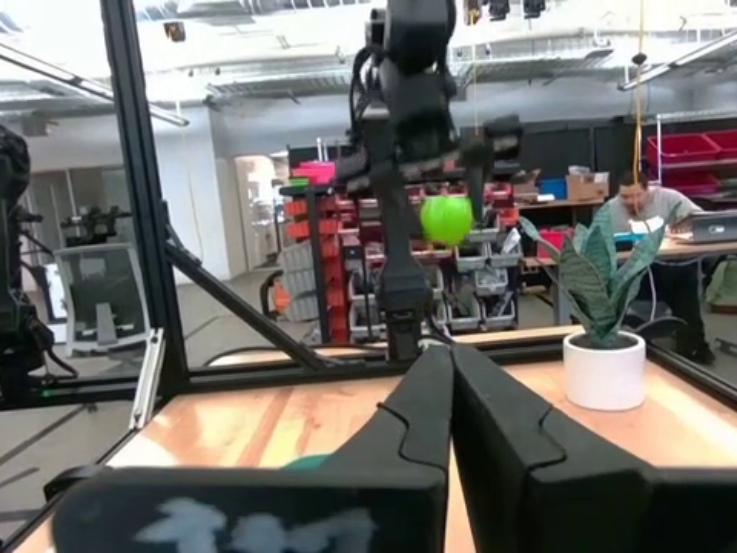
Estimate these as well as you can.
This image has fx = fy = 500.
1. By what amount is point (356,245) deeper than point (548,504)? I need it in feet.
around 8.0 feet
2. By what amount is point (214,123) deeper than point (687,180)? I need it in feet.
around 4.2 feet
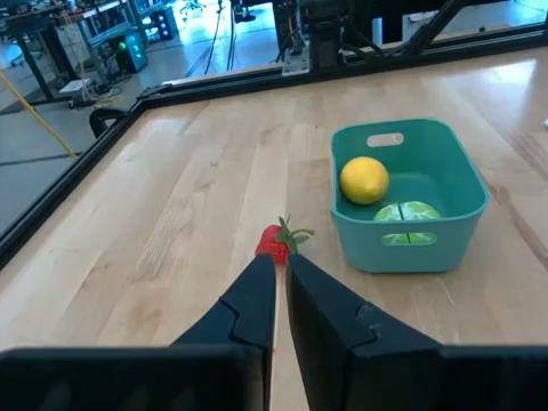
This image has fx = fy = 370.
3. By what amount is point (96,54) deeper than point (480,321)? I need it in feet.
around 11.3 feet
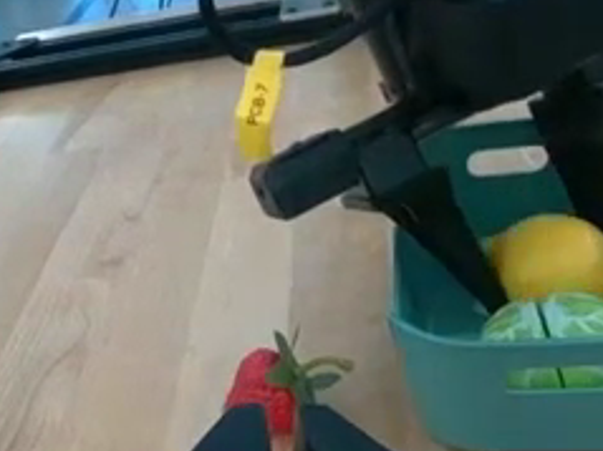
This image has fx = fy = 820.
4. By what amount is point (54,31) deeper than point (468,66)? I need it in feet.
around 1.6 feet
